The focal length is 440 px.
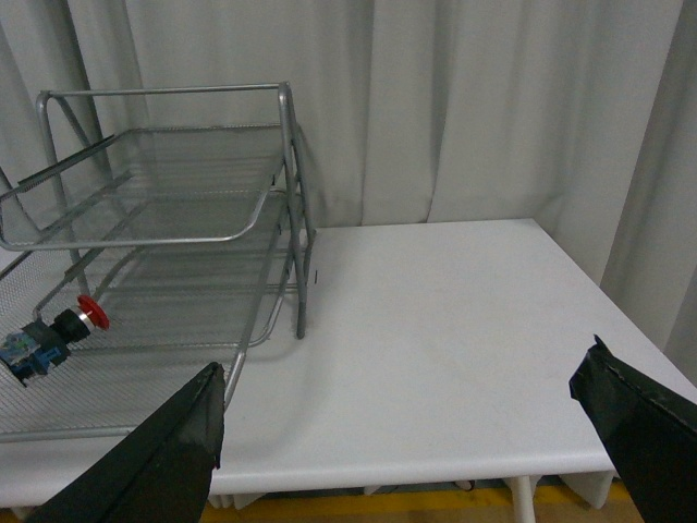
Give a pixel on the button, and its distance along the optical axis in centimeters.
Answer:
[49,331], 35.6 centimeters

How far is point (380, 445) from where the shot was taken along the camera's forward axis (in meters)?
0.388

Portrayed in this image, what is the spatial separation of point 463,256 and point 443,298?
0.115 meters

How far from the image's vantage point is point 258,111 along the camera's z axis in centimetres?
64.0

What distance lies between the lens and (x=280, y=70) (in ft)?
2.003

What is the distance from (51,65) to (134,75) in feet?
0.342

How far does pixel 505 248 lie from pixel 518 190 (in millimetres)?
117

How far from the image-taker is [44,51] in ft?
1.885

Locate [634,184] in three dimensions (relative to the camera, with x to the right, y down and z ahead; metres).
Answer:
(0.441, -0.127, 0.664)

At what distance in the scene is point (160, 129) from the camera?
63.6 cm

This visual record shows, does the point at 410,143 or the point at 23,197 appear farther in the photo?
the point at 410,143

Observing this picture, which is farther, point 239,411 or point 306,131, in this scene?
point 306,131

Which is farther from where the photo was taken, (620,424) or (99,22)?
(99,22)

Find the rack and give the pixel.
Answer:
(289,162)

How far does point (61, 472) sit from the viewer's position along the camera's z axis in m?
0.368

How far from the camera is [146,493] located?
6.8 cm

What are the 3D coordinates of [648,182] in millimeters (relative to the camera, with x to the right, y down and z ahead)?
(457, -129, 656)

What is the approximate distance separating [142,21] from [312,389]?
520 mm

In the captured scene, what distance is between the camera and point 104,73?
59.3 centimetres
